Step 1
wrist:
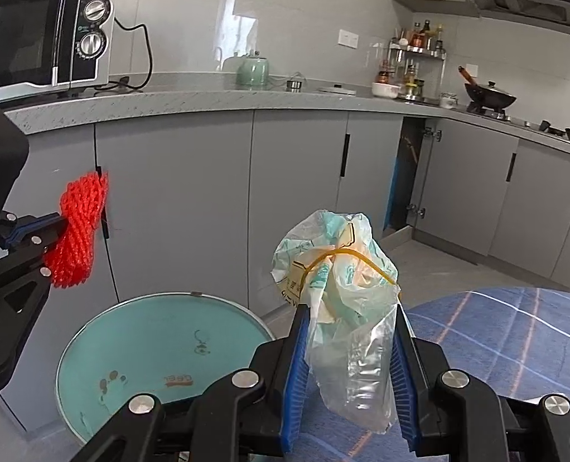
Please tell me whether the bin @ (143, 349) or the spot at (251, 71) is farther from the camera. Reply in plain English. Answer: The more distant is the spot at (251, 71).
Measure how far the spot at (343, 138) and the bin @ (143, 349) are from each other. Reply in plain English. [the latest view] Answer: Around 0.95 m, point to point.
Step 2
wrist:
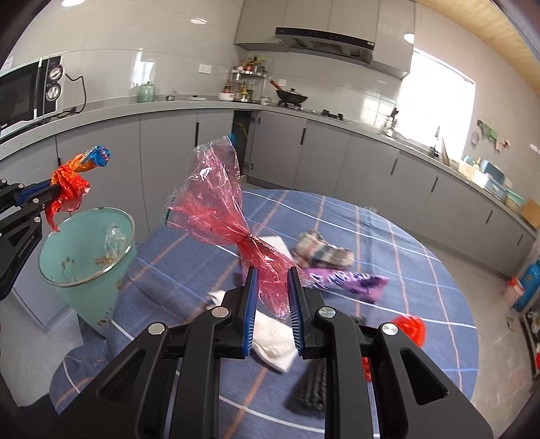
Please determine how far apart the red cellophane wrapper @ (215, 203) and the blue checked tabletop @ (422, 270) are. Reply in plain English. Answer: About 0.42 m.
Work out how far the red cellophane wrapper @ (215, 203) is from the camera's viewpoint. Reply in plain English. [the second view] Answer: About 0.13 m from the camera.
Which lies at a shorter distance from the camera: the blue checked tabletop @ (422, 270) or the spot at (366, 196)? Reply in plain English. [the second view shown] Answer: The nearer one is the blue checked tabletop @ (422, 270).
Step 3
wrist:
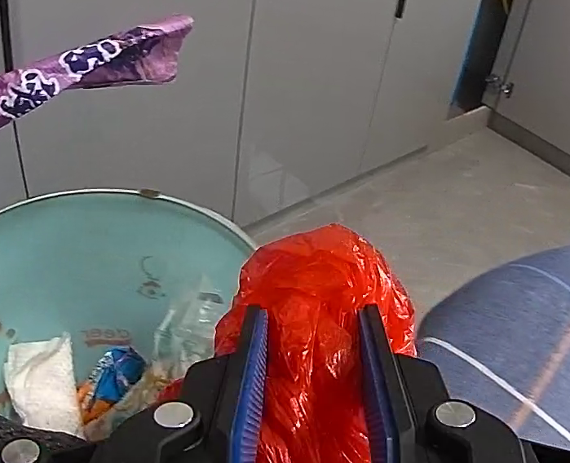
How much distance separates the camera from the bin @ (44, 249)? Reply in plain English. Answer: About 0.31 m.
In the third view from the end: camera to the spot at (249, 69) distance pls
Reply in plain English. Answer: About 1.32 m.
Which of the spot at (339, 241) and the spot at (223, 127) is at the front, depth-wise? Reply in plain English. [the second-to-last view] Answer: the spot at (339, 241)
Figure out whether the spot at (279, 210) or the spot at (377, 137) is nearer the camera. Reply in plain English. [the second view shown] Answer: The spot at (279, 210) is in front.
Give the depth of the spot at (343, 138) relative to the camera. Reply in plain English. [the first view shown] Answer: 1.13 m or so.
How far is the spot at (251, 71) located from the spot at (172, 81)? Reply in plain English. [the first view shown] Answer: roughly 0.33 m
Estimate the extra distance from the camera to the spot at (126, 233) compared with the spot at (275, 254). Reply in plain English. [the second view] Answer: Around 0.21 m deeper.
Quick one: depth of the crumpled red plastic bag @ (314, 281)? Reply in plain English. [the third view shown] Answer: 0.13 m, roughly.
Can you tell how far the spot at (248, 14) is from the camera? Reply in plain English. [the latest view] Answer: It's about 0.76 m away.
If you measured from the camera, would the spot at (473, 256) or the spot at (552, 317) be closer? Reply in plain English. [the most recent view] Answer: The spot at (552, 317) is closer to the camera.
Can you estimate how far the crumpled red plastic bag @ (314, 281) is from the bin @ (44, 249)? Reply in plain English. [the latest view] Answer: Close to 0.25 m.
